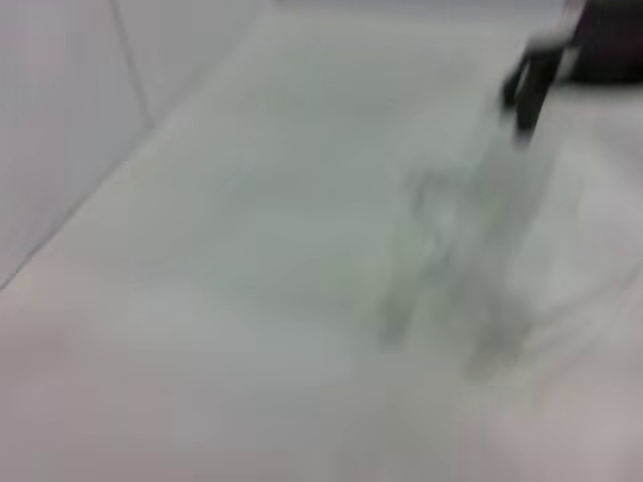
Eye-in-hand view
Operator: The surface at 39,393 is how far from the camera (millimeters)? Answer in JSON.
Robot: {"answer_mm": 421}
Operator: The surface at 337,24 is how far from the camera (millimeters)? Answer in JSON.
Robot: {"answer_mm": 833}
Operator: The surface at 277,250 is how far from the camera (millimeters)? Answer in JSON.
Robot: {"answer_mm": 510}
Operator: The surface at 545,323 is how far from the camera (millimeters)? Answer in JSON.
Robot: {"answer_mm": 436}
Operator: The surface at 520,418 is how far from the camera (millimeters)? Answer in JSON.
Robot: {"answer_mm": 383}
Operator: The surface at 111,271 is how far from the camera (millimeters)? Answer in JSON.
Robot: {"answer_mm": 504}
